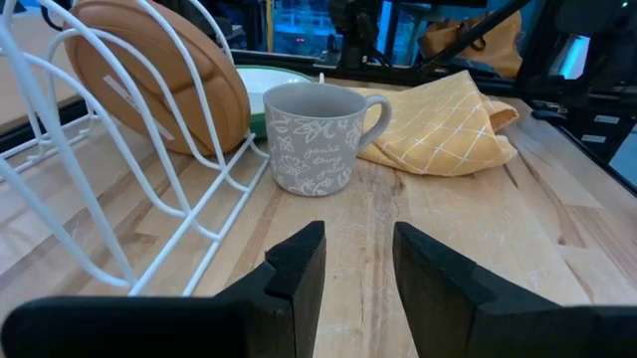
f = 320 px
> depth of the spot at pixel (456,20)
Its depth is about 1258 mm.
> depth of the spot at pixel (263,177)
Its depth is about 365 mm.
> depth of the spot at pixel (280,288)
Its depth is about 63 mm.
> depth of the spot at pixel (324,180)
Its depth is about 325 mm.
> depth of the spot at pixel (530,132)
Its depth is about 507 mm.
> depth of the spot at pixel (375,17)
Its depth is about 642 mm.
